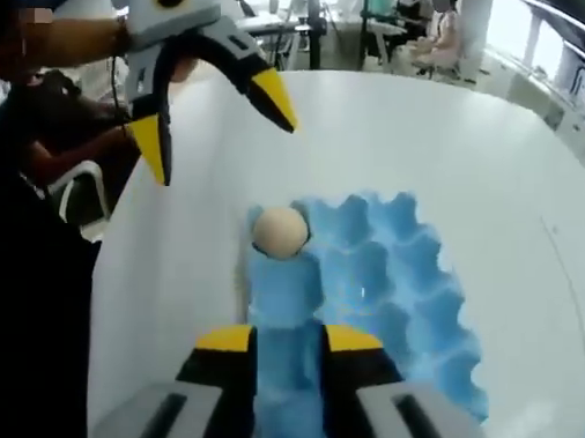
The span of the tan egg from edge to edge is 42 mm.
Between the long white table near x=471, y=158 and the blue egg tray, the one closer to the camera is the blue egg tray.
